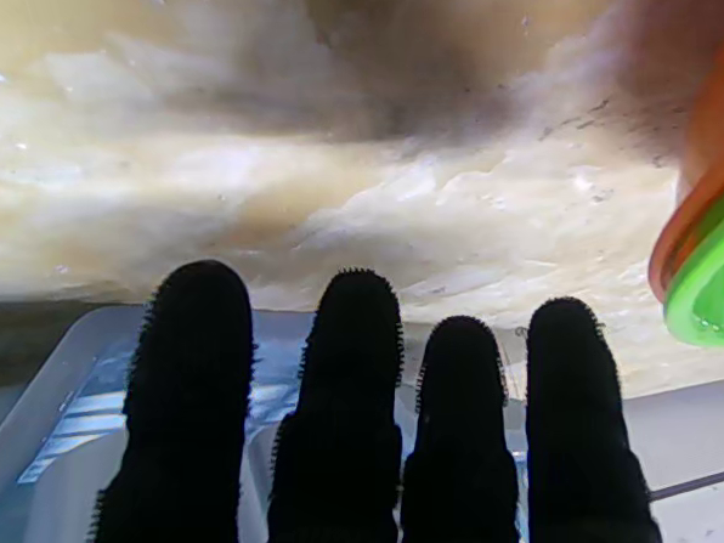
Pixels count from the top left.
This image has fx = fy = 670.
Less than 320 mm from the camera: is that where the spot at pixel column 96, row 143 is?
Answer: Yes
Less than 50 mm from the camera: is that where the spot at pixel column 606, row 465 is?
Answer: No
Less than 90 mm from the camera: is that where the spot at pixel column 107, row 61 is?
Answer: No
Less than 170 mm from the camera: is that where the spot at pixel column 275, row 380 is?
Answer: No
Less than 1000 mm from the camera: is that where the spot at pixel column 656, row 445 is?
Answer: Yes
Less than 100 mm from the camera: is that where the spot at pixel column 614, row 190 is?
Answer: No
